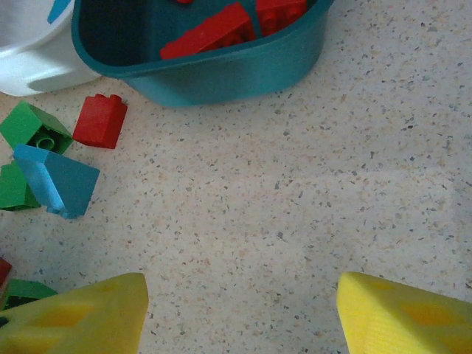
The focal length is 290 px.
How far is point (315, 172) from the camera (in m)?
0.183
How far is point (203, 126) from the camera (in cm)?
21.5
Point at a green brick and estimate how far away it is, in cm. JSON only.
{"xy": [28, 125], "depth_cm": 22.4}
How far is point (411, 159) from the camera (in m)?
0.168
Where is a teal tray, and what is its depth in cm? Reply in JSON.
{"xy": [120, 36], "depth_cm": 21.4}
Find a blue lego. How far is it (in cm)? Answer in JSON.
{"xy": [61, 182], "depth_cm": 20.2}
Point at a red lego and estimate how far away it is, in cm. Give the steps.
Location: (99, 125)
Opposite edges: (92, 145), (107, 97)
Size in the image = √((107 - 92)² + (145 - 97)²) = 50 px
Real size ≈ 4.0 cm
Depth = focal length × real size / size in the image = 290 × 4.0 / 50 = 23.2 cm
